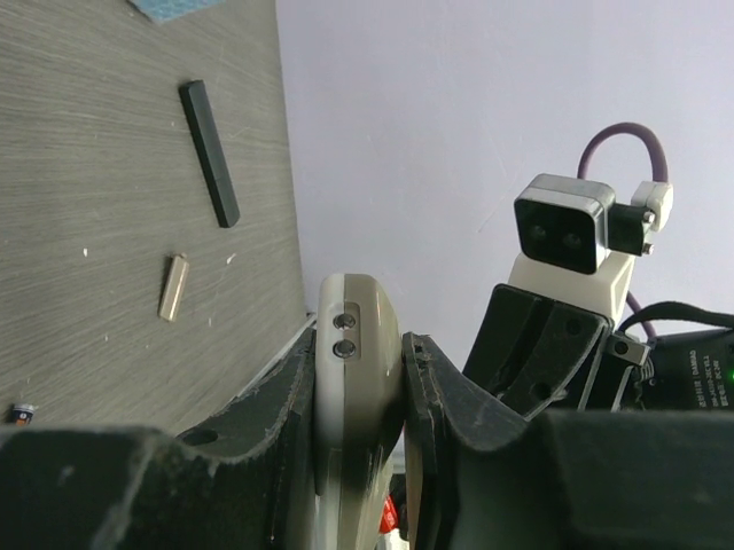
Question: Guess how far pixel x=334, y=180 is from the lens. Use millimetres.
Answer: Approximately 852 millimetres.

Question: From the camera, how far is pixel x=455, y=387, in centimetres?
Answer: Close to 9.4 centimetres.

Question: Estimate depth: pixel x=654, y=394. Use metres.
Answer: About 0.265 metres.

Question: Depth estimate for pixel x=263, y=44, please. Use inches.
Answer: About 28.4 inches.

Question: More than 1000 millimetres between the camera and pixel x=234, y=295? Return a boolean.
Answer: False

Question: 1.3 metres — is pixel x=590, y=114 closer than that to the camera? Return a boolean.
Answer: True

